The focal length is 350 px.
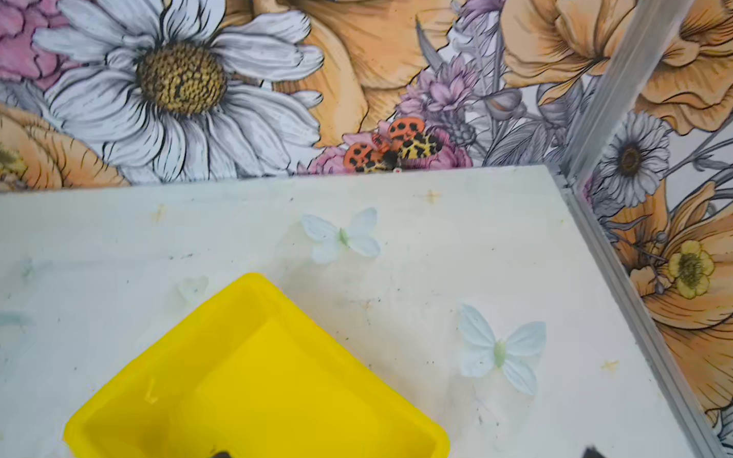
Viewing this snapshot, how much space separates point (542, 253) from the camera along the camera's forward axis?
43.4 cm

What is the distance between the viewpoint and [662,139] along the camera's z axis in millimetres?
404

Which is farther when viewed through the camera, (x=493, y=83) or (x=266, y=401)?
(x=493, y=83)

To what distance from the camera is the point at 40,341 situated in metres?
0.389

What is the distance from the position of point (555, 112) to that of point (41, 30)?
617 mm

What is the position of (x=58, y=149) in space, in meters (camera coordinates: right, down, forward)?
(-0.396, -0.093, 0.515)

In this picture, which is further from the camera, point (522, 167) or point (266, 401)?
point (522, 167)

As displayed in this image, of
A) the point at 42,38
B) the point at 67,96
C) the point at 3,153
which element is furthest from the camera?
the point at 3,153

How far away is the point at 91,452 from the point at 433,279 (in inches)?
13.15

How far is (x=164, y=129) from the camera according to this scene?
502mm

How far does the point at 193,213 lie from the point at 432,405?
38.2cm

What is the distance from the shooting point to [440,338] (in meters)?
0.368

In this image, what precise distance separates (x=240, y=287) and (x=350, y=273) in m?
0.130

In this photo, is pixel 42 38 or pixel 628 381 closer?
pixel 628 381

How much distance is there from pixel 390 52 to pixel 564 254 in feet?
1.073

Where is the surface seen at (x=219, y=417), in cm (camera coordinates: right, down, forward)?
(-13.7, 16.8, 32.9)

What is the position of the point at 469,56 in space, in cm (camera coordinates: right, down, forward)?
(13.2, -20.0, 44.4)

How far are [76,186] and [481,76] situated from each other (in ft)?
1.925

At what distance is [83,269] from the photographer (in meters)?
0.442

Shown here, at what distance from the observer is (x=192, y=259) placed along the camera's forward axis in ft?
1.465

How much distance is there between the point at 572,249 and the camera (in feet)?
1.430

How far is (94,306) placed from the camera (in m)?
0.411

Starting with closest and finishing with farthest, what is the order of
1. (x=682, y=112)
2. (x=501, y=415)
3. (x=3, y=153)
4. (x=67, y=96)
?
1. (x=501, y=415)
2. (x=682, y=112)
3. (x=67, y=96)
4. (x=3, y=153)
